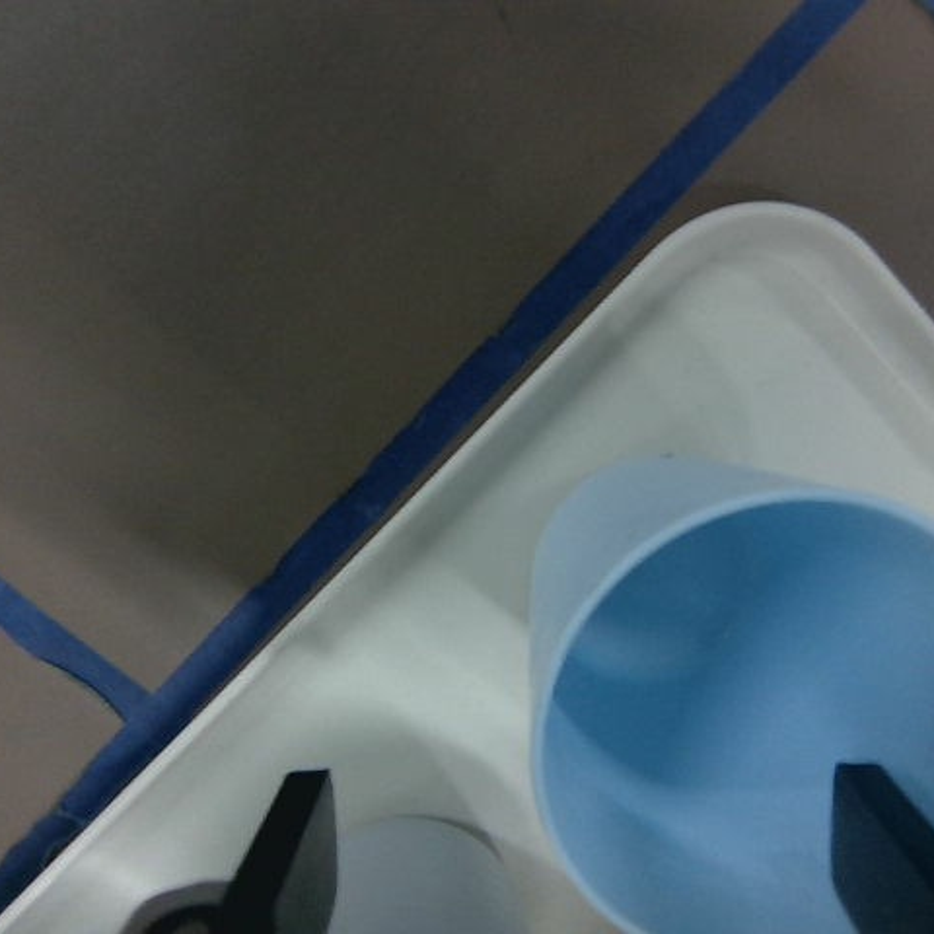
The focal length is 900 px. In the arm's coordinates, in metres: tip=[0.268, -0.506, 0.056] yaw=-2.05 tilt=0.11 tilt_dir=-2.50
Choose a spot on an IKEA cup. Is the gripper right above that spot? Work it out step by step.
IKEA cup: pixel (748, 631)
Where the gripper would land: (579, 794)
Error right in the picture ≈ 0.048 m
Error up in the picture ≈ 0.011 m
Picture right, in the arm's axes = (cos(yaw), sin(yaw)) = (cos(-2.05), sin(-2.05)) = (-0.461, -0.887)
Picture up, in the arm's axes = (-sin(yaw), cos(yaw)) = (0.887, -0.461)
Move = error right × picture right + error up × picture up = 0.048 × (-0.461, -0.887) + 0.011 × (0.887, -0.461) = (-0.012, -0.048) m
Goal = tip + move = (0.268, -0.506) + (-0.012, -0.048) = (0.256, -0.554) m
Length of the move = √((-0.012)² + (-0.048)²) = 0.049 m
Lined up (within 0.02 m)? 0.049 ≥ 0.02, so no
